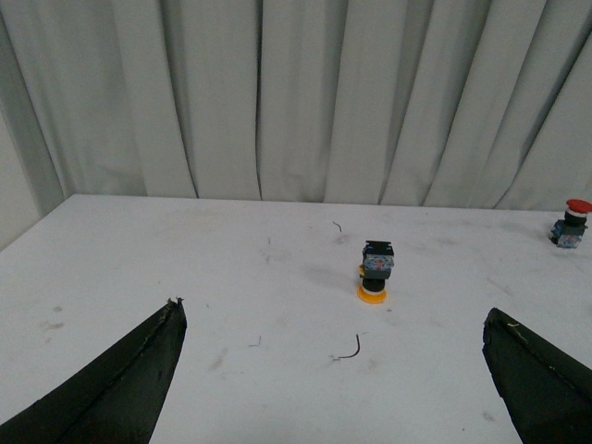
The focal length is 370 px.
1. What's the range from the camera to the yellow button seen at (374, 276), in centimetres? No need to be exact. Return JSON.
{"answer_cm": 46}
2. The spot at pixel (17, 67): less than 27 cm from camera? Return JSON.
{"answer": false}
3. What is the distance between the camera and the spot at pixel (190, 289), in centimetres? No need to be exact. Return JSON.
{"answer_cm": 49}
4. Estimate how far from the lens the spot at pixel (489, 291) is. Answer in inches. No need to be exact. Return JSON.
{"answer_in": 20}
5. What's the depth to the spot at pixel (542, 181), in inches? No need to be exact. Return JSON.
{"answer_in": 27}
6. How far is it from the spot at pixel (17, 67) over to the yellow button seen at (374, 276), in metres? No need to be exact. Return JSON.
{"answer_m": 0.62}
